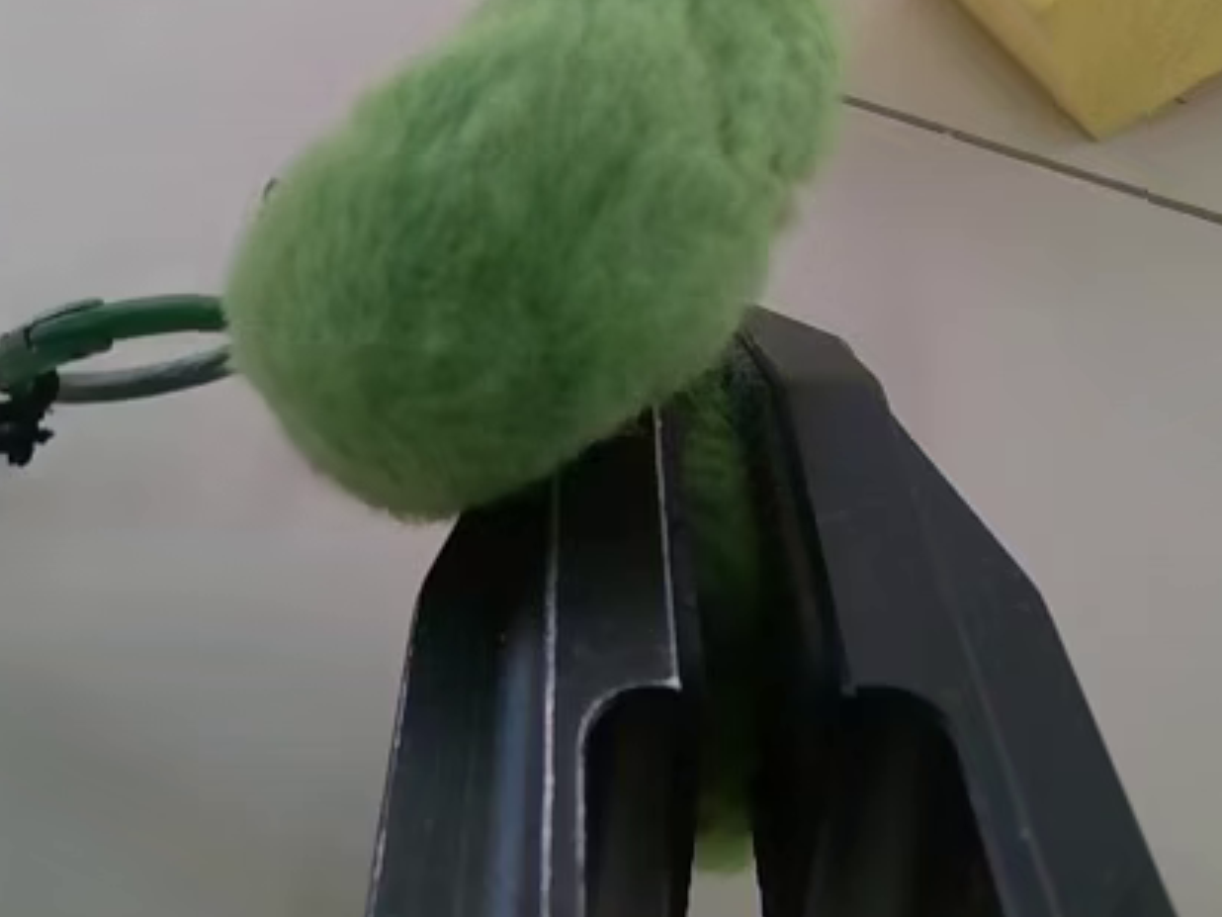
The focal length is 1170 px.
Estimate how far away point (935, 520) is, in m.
0.07
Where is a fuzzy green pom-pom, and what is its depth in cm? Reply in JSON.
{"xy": [550, 206], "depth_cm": 6.3}
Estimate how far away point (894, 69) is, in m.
0.19
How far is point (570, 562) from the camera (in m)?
0.06
